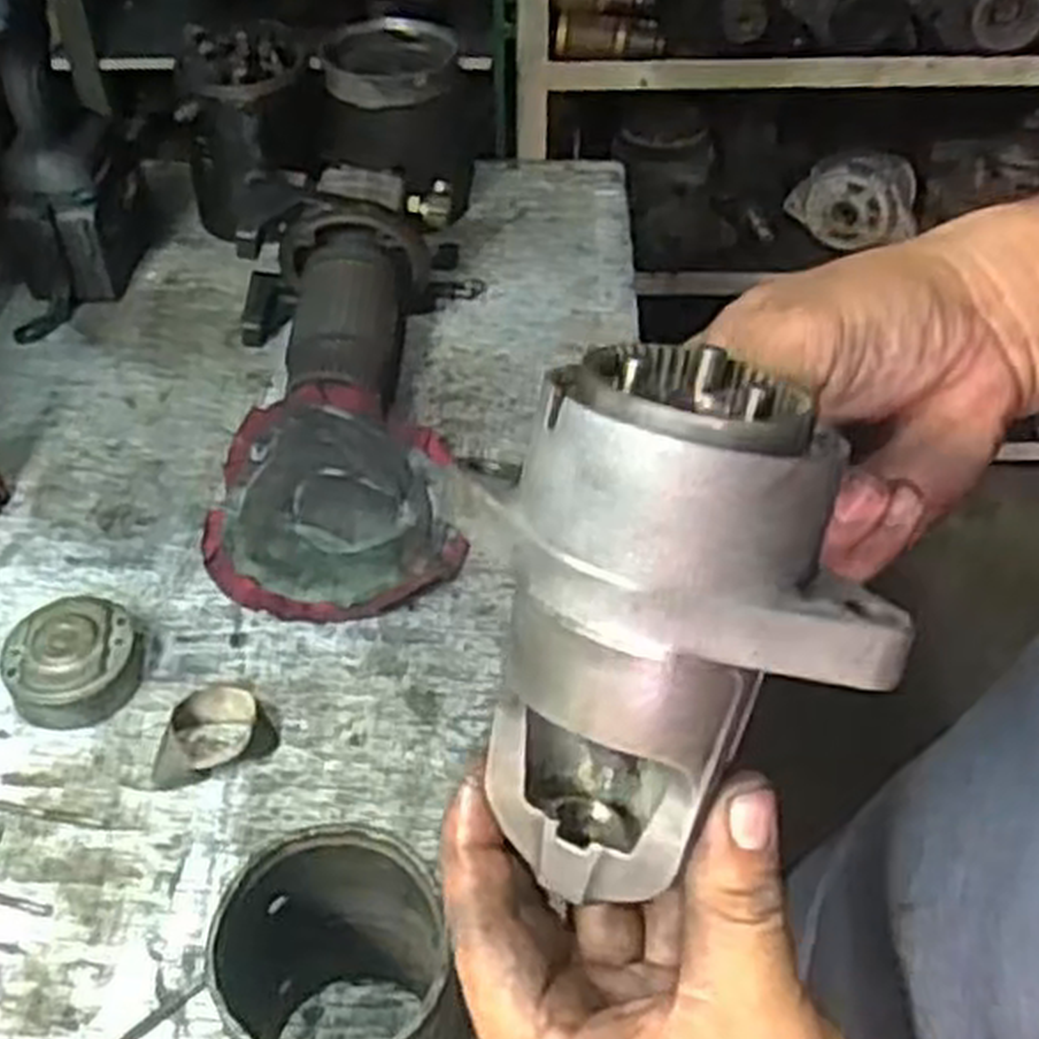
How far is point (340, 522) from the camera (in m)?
0.69
